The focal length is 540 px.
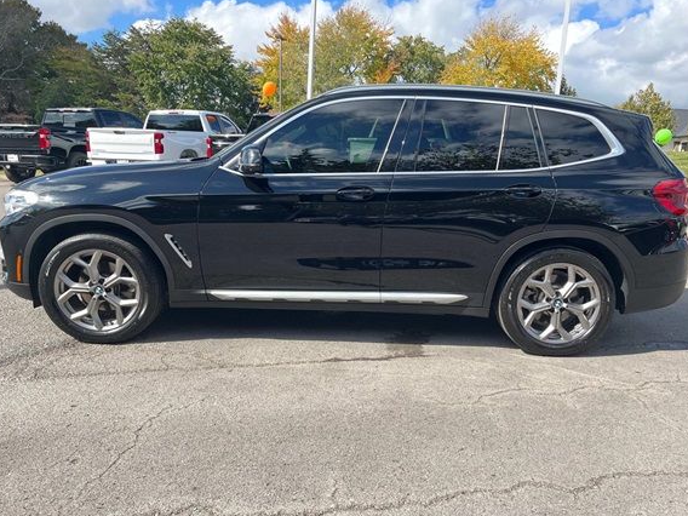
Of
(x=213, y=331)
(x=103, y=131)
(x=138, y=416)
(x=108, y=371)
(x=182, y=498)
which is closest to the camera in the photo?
(x=182, y=498)

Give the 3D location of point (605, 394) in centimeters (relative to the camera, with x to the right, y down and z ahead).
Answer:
(169, 88, 345)

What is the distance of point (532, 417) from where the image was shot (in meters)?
3.14

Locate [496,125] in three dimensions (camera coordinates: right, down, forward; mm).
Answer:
(1103, -961, 3900)

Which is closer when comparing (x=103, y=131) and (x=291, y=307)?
(x=291, y=307)

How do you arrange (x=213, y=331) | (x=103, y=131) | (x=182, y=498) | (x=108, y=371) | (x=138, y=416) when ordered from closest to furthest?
1. (x=182, y=498)
2. (x=138, y=416)
3. (x=108, y=371)
4. (x=213, y=331)
5. (x=103, y=131)

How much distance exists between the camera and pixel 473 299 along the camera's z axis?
395 centimetres

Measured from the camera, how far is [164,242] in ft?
12.8

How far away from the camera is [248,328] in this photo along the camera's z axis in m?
4.44

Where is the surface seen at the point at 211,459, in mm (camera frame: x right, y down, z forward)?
(-656, 999, 2675)

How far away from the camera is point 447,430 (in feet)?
9.77

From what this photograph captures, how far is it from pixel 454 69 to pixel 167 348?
41478 mm

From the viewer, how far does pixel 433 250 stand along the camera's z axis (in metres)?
3.86

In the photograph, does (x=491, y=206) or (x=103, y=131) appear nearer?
(x=491, y=206)

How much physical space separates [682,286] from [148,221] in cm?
398

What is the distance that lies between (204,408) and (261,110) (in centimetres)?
4670

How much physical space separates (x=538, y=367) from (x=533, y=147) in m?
1.59

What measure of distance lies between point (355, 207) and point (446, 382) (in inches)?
52.8

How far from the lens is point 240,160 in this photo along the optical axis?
146 inches

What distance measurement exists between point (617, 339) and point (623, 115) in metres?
1.81

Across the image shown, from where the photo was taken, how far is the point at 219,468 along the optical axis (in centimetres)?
261

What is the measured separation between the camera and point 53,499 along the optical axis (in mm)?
2360

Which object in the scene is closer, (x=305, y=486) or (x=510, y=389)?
(x=305, y=486)
